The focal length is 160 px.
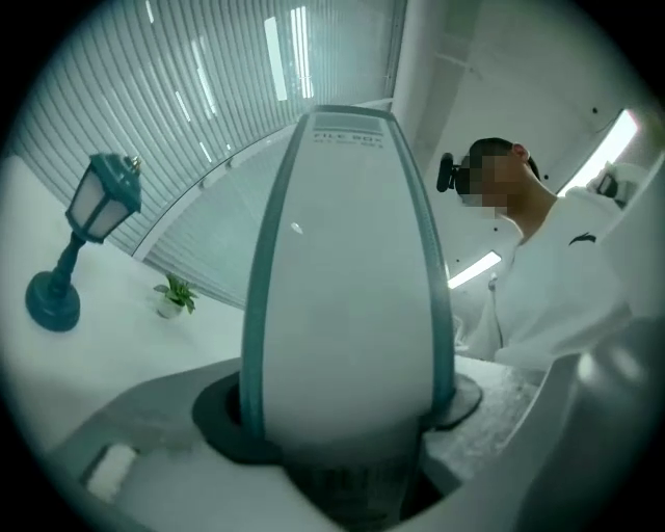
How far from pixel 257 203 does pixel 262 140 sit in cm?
22.4

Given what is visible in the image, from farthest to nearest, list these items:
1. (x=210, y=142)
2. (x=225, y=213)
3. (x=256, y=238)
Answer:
(x=256, y=238)
(x=225, y=213)
(x=210, y=142)

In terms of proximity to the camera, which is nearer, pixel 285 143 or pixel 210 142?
pixel 210 142

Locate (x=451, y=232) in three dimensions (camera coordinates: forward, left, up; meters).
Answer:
(1.977, -1.727, 0.545)

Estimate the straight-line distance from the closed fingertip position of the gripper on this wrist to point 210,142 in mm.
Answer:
541

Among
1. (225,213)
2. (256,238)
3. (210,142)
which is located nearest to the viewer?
(210,142)

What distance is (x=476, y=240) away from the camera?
173.7cm

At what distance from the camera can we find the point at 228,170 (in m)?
0.374

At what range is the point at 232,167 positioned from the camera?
37.8cm

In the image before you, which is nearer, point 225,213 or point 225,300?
point 225,213

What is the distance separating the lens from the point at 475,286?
7.047ft

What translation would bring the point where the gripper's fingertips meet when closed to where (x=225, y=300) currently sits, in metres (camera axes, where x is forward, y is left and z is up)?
(0.547, 0.526, -0.099)

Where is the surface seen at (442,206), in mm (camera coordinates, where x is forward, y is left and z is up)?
(1851, -1497, 876)

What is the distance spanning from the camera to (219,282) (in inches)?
22.76

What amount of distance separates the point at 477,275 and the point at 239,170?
10.141ft

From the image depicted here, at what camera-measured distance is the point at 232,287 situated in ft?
2.153

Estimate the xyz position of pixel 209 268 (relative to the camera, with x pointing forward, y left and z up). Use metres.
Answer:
(0.503, 0.474, 0.002)

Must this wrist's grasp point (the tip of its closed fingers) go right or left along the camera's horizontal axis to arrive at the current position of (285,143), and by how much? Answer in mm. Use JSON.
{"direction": "left", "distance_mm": 188}

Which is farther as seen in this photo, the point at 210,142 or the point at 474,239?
the point at 474,239

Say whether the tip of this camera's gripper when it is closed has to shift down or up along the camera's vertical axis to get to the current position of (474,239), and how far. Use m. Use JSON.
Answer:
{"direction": "up", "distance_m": 0.469}

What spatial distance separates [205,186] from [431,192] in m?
2.428

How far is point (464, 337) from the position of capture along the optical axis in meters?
3.079

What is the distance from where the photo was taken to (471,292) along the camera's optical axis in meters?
2.277

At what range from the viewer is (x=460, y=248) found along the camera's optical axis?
201.4 centimetres

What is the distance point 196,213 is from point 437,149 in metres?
2.320

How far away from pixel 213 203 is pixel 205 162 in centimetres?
12.7

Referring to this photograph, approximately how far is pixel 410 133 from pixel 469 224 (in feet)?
4.551
